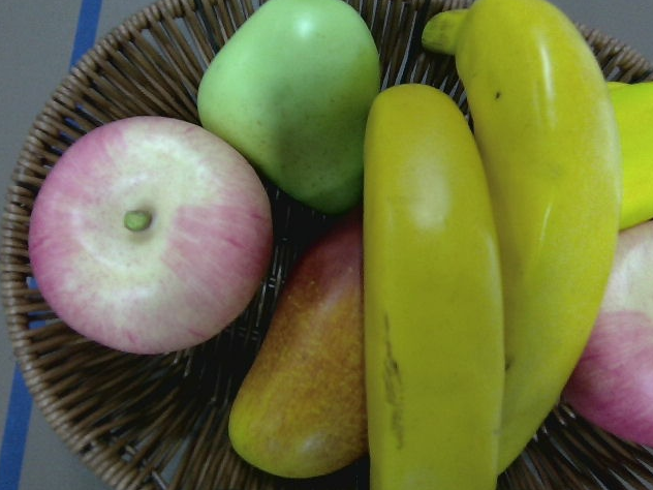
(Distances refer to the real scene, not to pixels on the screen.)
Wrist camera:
- distance between the point at (120, 402) and the point at (508, 252): 15.5 centimetres.
- the point at (310, 53) compared to the point at (566, 146), nearer: The point at (566, 146).
- closest to lens, the point at (508, 252) or the point at (144, 452): The point at (508, 252).
- the point at (51, 28) depth value: 24.0 centimetres.
- the point at (120, 402) depth estimate: 18.8 centimetres.
- the point at (566, 146) to the point at (176, 378) dist: 17.8 centimetres.
- sensor-to-point at (176, 378) distance: 21.1 centimetres.
